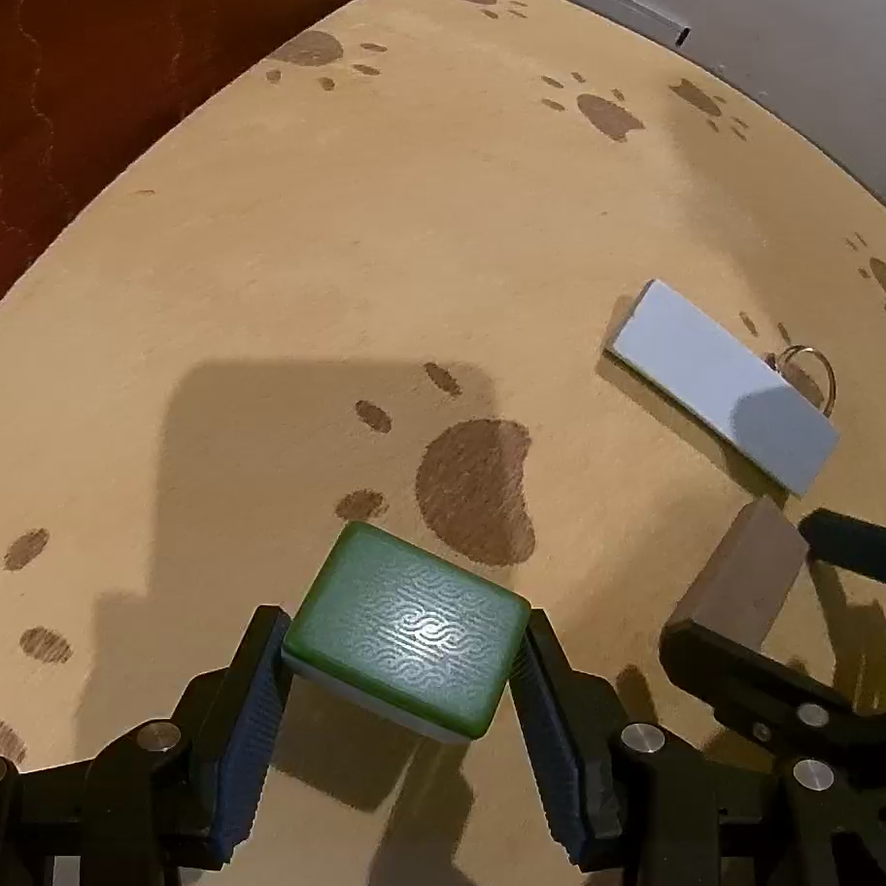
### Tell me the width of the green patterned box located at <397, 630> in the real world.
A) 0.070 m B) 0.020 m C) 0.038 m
C

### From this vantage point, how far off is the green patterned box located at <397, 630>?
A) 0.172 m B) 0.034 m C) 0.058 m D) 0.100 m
D

